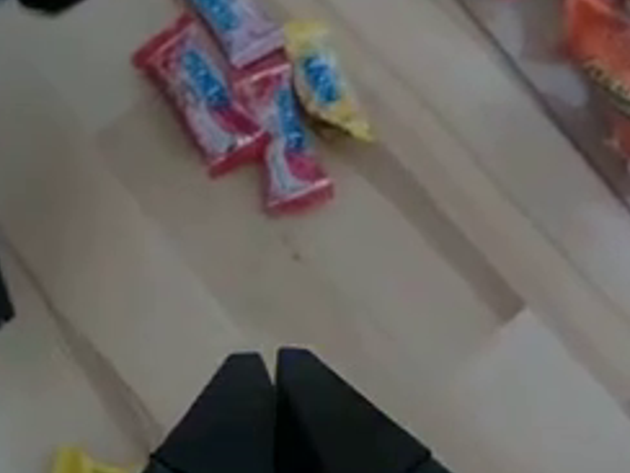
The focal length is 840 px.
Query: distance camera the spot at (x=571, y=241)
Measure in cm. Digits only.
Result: 34.5
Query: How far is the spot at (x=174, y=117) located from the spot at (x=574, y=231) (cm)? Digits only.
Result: 16.2
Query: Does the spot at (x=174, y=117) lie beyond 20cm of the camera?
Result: Yep.
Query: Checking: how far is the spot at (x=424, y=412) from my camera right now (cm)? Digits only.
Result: 30.9
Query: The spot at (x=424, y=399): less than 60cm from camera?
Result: Yep.
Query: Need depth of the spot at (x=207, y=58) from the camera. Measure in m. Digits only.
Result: 0.323
